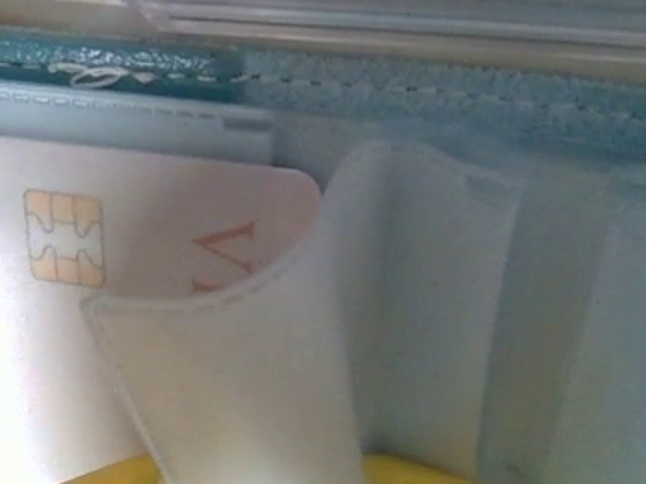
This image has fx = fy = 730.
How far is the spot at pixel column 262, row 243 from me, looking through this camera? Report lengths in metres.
0.074 m
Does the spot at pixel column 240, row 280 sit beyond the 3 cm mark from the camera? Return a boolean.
True
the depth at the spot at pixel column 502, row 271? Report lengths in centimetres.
7.1 cm
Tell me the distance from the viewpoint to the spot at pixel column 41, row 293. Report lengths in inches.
3.1 in
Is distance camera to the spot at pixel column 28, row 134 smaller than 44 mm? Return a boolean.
False
